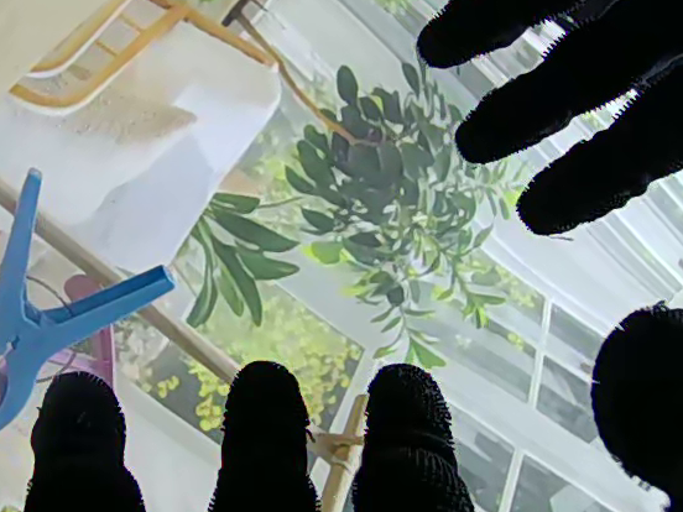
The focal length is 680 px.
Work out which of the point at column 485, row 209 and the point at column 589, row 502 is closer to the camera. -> the point at column 589, row 502
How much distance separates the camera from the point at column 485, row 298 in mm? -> 819 millimeters
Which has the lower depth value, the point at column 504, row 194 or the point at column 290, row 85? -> the point at column 290, row 85
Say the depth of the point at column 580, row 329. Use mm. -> 856 millimeters
